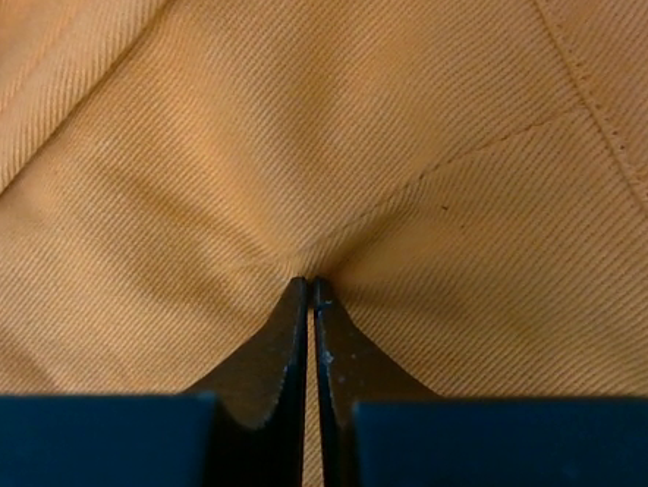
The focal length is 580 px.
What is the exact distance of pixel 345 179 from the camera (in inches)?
5.18

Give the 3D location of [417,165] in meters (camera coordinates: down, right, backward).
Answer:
(-0.018, 0.021, -0.127)

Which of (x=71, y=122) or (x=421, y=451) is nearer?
(x=421, y=451)

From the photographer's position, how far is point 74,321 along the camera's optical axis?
15.7cm

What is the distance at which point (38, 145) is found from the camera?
0.15 m

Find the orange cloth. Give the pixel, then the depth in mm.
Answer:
(291,82), 132 mm

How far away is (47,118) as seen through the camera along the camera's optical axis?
0.480 ft

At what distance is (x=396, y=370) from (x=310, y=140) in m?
0.06

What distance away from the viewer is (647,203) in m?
0.12

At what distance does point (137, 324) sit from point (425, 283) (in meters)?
0.08

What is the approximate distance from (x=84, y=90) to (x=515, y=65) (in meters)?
0.10

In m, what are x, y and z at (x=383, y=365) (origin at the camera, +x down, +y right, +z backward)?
(0.019, 0.009, -0.092)

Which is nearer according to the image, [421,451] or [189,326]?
[421,451]

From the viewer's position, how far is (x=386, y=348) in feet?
0.46

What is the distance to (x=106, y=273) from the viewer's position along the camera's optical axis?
15.1cm

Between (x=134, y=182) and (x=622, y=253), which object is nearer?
(x=622, y=253)

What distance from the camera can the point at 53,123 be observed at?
14.7 centimetres
